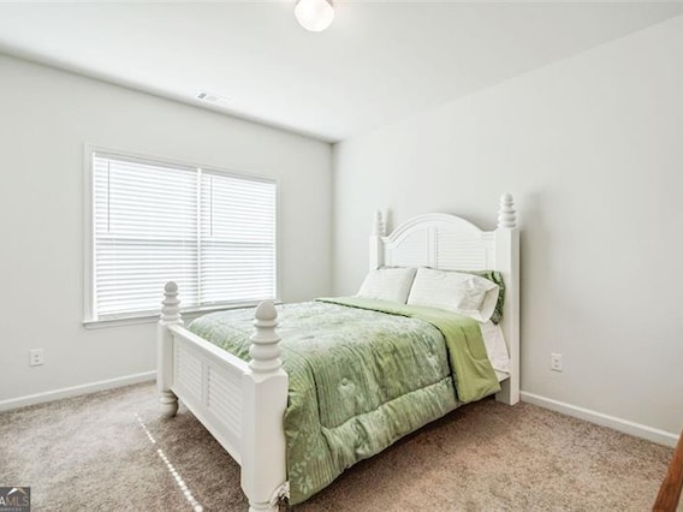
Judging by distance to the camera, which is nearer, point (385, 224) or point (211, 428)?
point (211, 428)

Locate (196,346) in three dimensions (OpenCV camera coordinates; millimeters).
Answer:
(-820, 514, 2052)

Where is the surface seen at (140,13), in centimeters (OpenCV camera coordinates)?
(-119, -143, 213)

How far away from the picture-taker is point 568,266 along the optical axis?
257 cm

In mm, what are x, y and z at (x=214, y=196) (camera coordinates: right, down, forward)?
(-1271, -596, 3630)

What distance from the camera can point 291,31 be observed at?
229 centimetres

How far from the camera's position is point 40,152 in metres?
2.71

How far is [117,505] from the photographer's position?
1619mm

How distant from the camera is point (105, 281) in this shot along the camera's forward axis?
118 inches

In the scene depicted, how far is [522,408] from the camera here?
2.68 meters

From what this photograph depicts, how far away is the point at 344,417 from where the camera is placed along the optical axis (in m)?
1.64

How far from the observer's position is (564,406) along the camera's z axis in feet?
8.47

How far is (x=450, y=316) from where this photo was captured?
2477mm

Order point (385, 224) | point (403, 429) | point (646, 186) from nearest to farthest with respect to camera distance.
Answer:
point (403, 429), point (646, 186), point (385, 224)

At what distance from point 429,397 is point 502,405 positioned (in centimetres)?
104

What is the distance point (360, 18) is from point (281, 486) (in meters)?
2.48

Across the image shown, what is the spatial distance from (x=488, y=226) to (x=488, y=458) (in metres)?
1.74

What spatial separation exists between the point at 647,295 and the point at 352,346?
1889 mm

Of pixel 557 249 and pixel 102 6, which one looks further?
pixel 557 249

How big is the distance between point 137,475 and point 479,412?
7.05 ft

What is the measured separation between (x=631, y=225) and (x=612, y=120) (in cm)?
69

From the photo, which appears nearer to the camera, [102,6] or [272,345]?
[272,345]

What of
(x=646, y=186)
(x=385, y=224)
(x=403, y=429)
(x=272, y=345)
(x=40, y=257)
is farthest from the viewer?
(x=385, y=224)
